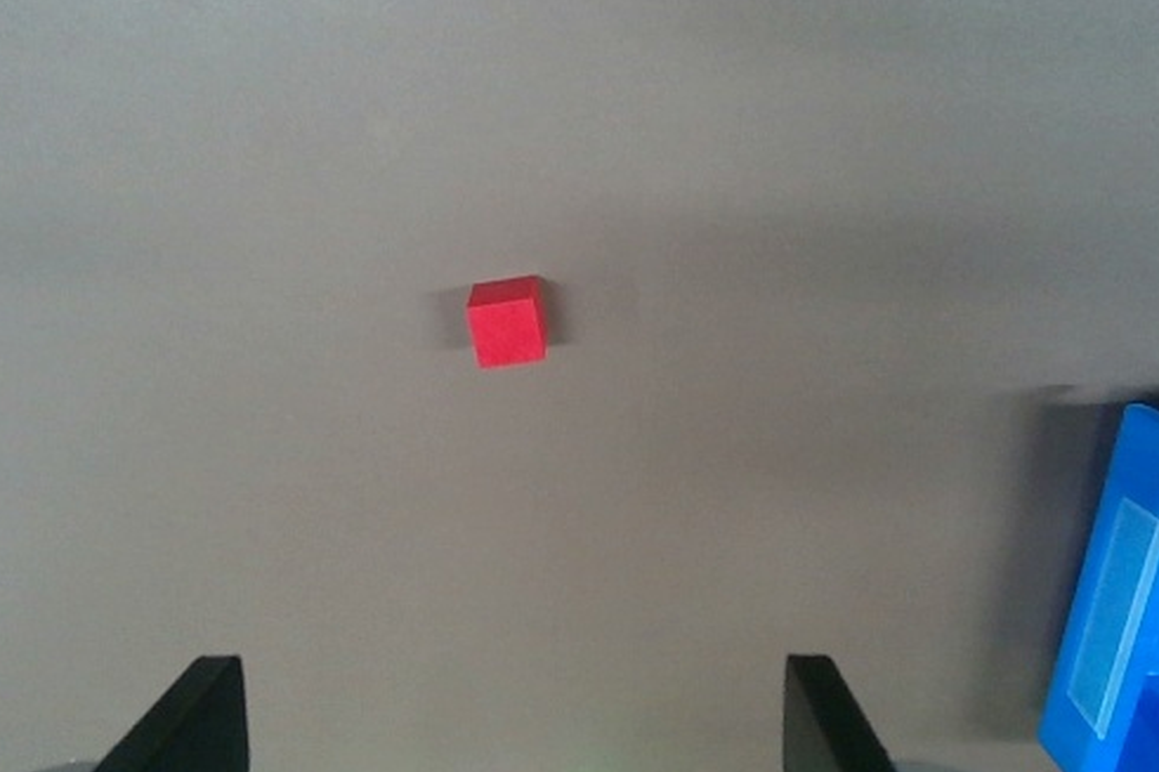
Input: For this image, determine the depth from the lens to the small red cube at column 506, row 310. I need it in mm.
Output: The small red cube at column 506, row 310 appears at a camera distance of 457 millimetres.
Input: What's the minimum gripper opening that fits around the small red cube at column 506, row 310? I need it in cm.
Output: In reality, the small red cube at column 506, row 310 is 3.7 centimetres wide.
